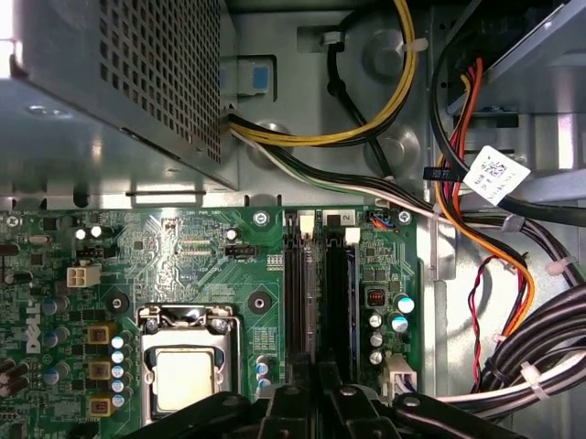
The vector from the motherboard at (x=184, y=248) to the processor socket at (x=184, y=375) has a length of 6.4cm.
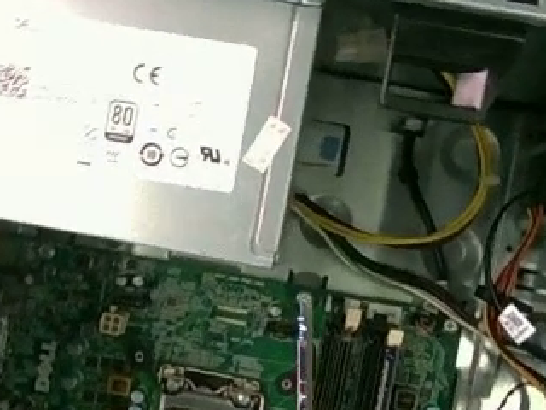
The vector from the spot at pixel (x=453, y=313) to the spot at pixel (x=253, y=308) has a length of 9.6cm.
